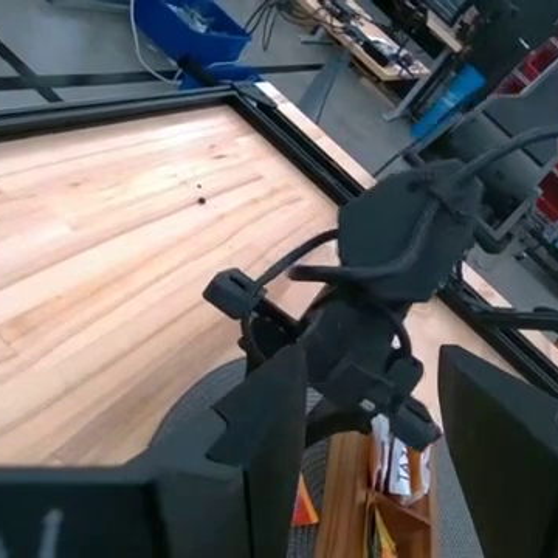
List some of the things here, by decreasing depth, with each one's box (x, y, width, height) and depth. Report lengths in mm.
1. blue plastic bin: [133, 0, 118, 65], 2672 mm
2. blue plastic bin: [180, 65, 79, 25], 2501 mm
3. round dark gray placemat: [157, 360, 325, 198], 466 mm
4. wooden box: [315, 432, 122, 126], 369 mm

